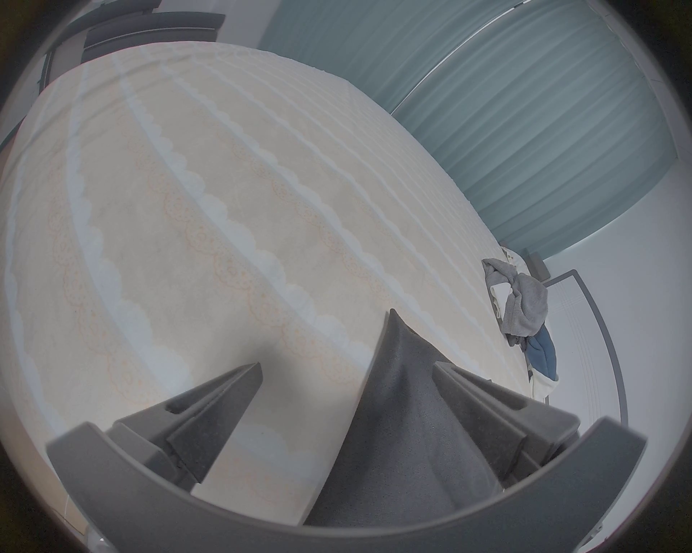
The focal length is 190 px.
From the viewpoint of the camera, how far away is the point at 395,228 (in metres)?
0.22

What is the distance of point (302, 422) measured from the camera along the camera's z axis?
0.08 meters

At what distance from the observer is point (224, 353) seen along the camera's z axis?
78 millimetres

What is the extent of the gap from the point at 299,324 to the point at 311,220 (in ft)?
0.28

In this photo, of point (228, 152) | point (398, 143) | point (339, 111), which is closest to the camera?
point (228, 152)

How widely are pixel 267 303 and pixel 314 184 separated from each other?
126 mm

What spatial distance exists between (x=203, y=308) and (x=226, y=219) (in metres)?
0.06

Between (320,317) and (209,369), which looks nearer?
(209,369)

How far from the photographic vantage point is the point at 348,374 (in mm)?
112

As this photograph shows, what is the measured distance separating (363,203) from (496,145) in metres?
1.45

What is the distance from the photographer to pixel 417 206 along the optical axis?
0.31 meters

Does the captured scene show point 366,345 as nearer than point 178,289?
No

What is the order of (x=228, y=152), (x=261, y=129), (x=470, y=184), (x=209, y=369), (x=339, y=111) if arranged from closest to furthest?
(x=209, y=369)
(x=228, y=152)
(x=261, y=129)
(x=339, y=111)
(x=470, y=184)

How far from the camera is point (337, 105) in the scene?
35.3 cm

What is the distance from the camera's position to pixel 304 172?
171 millimetres

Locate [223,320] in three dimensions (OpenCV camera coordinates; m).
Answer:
(-0.062, 0.022, 0.085)

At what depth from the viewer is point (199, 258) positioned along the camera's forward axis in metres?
0.09

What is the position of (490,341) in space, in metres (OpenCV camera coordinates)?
(0.265, 0.117, 0.275)

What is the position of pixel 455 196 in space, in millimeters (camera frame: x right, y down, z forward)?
(462, -334, 670)

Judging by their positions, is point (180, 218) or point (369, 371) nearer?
point (180, 218)

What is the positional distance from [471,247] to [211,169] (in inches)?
21.13

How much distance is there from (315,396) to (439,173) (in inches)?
36.51

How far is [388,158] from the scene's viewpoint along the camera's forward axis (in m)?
0.34
